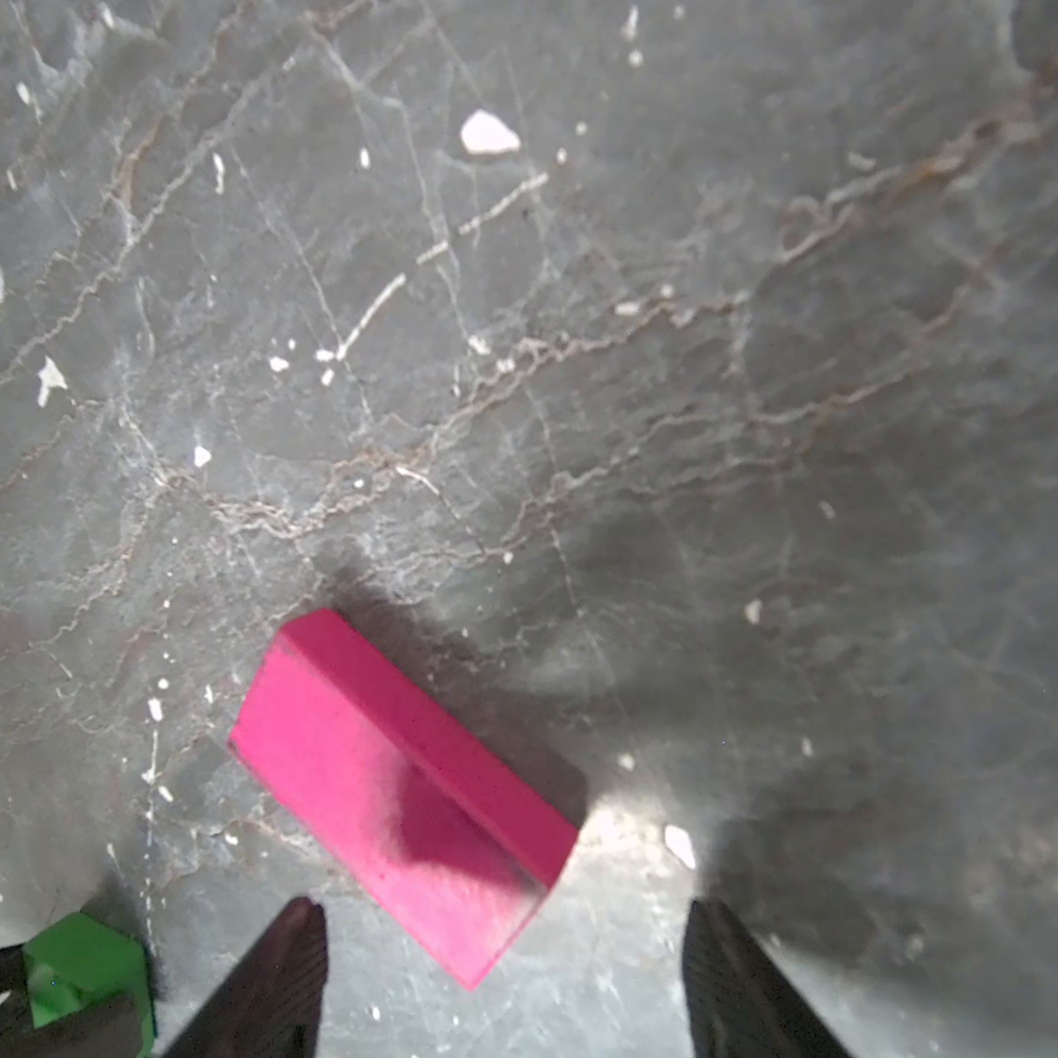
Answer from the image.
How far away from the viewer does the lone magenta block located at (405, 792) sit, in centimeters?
~10.1 centimeters.
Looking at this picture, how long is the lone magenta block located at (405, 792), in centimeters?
~5.8 centimeters.
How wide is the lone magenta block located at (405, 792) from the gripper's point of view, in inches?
~1.2 inches.
